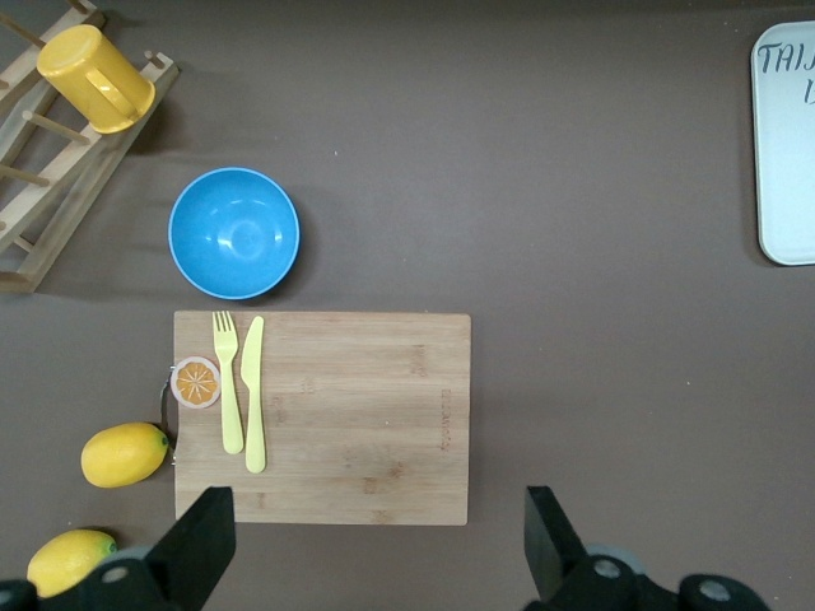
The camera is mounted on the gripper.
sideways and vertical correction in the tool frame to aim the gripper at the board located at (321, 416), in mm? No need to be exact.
Left by 90 millimeters / down by 89 millimeters.
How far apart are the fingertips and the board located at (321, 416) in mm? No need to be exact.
399 millimeters.
